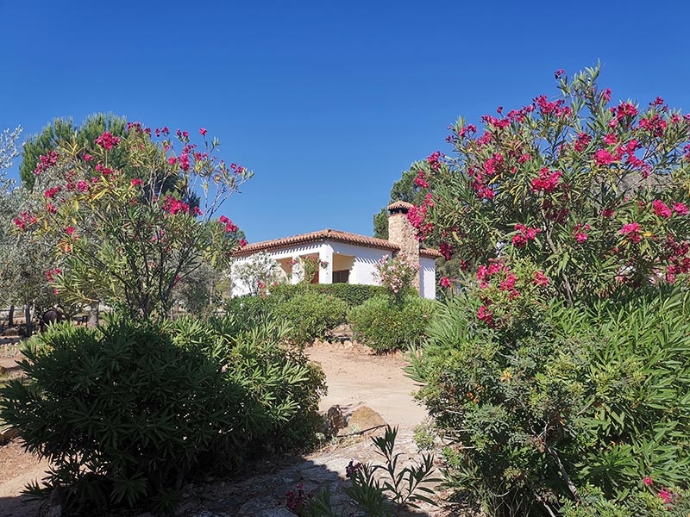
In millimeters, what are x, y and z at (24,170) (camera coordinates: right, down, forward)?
(-16498, -4552, 27062)

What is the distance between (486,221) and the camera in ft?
13.1

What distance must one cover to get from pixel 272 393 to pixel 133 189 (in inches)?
90.2

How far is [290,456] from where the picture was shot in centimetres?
512

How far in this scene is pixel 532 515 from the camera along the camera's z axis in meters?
3.19

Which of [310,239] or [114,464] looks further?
[310,239]

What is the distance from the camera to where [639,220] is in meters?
3.45

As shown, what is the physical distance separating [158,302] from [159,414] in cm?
181

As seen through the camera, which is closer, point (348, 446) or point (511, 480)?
point (511, 480)

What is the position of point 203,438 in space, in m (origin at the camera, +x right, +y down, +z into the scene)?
(-1.06, 1.35, 3.96)

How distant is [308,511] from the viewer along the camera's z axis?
3488 millimetres

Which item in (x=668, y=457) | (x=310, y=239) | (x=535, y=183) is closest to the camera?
(x=668, y=457)

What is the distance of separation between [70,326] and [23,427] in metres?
1.14

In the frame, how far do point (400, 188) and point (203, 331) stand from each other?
35621 mm

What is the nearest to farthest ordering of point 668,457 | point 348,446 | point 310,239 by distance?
point 668,457 < point 348,446 < point 310,239

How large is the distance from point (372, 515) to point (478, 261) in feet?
8.13

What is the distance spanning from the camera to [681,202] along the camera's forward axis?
372cm

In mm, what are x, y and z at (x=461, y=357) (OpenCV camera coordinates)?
(650, 549, 2922)

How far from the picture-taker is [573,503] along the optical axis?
2887 millimetres

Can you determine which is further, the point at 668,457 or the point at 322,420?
the point at 322,420

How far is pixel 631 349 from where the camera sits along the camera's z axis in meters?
3.09

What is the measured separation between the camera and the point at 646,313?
334 cm

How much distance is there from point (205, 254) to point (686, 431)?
4.42m
